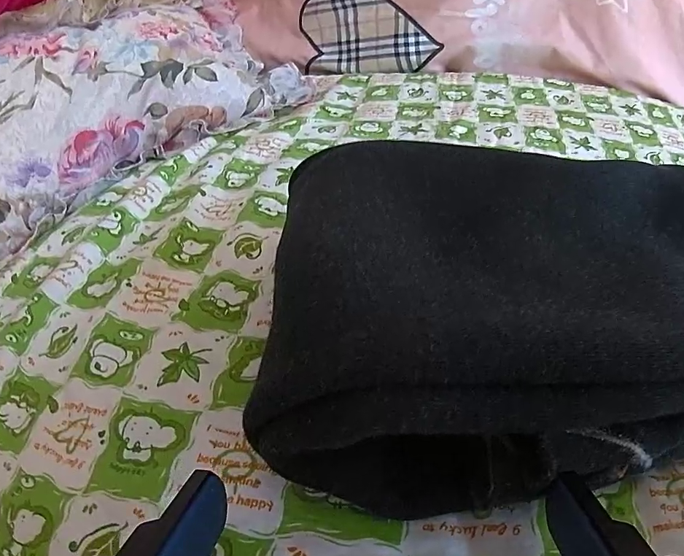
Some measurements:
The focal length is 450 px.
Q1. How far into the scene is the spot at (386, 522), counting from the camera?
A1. 11.9 cm

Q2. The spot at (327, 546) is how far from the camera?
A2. 11.3 cm

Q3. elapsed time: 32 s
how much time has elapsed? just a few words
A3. 32 seconds elapsed

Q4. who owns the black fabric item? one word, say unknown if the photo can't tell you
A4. Unknown

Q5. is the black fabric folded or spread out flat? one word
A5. Folded

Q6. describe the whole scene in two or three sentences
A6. A folded black fabric item lies on a bed covered with a green-and-white checked sheet printed with cartoon animals and leaves. Floral bedding with ruffles is at the upper left, and a pink fabric with a plaid heart is at the back. Two dark gripper tips show at the bottom edge.

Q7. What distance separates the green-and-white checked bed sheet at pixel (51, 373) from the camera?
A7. 18.6 cm

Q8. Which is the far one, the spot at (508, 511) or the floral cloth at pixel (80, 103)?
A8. the floral cloth at pixel (80, 103)

